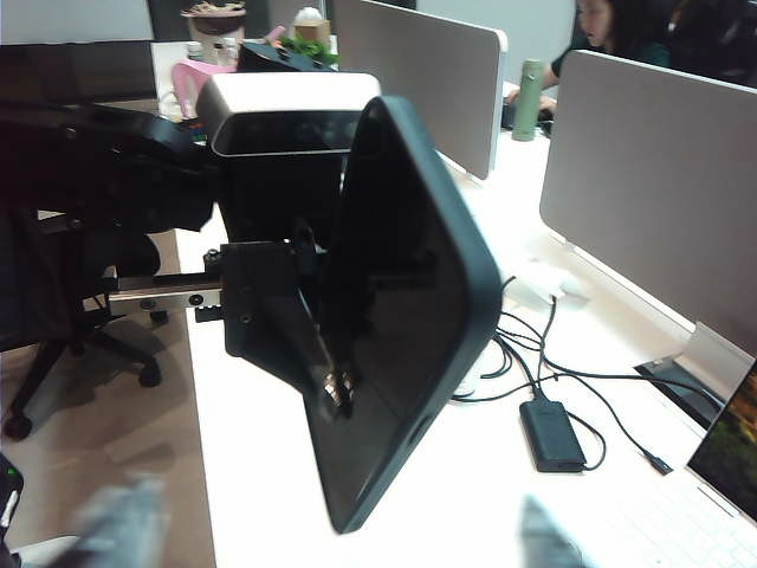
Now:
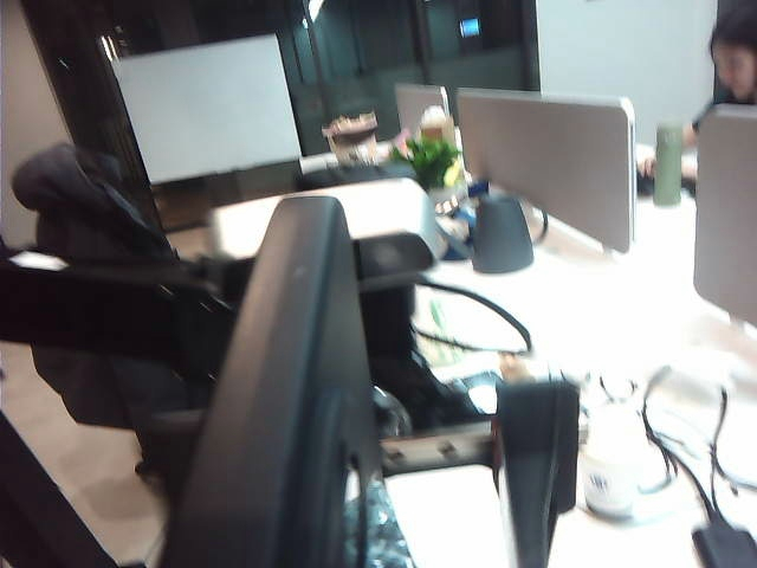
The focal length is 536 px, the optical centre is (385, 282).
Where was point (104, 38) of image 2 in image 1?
out of view
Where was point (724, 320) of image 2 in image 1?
[560, 242]
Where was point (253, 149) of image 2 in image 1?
[95, 23]
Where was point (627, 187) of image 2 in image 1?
[492, 114]
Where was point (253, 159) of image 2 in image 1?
[95, 34]
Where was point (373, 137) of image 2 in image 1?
[241, 30]
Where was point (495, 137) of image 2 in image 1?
[373, 49]
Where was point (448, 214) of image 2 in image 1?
hidden
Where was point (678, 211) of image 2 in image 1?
[534, 144]
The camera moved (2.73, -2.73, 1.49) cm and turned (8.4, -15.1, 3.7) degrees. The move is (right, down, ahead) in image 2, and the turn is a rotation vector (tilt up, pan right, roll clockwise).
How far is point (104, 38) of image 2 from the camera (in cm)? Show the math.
In image 1: out of view, so can't triangulate
Depth ~ 412.2 cm
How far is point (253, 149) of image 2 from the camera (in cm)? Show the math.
In image 1: (95, 23)
Lens distortion: small
With the camera's turn undone = (95, 23) rotated by (-8.4, 15.1, -3.7) degrees = (257, 146)
Shift in x = 257 - 253 = 4 px, too small to triangulate
Depth ~ 412.7 cm
